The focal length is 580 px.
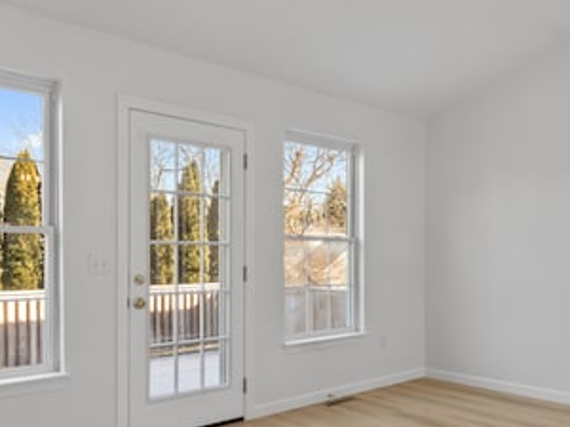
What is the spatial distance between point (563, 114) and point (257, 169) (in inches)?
102

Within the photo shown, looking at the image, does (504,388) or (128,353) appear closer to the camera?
(128,353)

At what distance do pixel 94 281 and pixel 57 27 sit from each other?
1.53 meters

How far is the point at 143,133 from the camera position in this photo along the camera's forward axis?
13.4 feet

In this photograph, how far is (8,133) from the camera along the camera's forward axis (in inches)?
148

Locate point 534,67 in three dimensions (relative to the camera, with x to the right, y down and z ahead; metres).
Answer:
(2.18, -1.27, 4.87)

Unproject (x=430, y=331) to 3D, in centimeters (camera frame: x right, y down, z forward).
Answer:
(150, 121, 571)

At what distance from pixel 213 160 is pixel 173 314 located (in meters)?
1.15

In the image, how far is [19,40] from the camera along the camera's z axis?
3.66m

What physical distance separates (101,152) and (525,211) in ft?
11.2

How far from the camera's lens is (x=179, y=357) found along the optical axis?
414 cm

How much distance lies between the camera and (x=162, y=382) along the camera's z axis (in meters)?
4.06

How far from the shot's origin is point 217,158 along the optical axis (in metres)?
4.45

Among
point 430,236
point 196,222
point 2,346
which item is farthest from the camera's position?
point 430,236

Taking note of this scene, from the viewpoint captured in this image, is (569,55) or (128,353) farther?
(569,55)

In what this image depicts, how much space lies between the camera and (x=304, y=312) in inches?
197

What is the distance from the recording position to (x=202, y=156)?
4384 millimetres

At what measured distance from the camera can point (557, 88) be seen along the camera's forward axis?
468 centimetres

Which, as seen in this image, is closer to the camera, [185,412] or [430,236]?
[185,412]

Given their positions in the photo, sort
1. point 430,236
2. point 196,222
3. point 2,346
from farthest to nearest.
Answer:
point 430,236
point 196,222
point 2,346

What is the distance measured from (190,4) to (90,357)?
2271 mm

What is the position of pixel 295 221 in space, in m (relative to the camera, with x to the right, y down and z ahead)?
(0.11, 0.08, 4.99)

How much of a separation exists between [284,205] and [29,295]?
1.95 meters
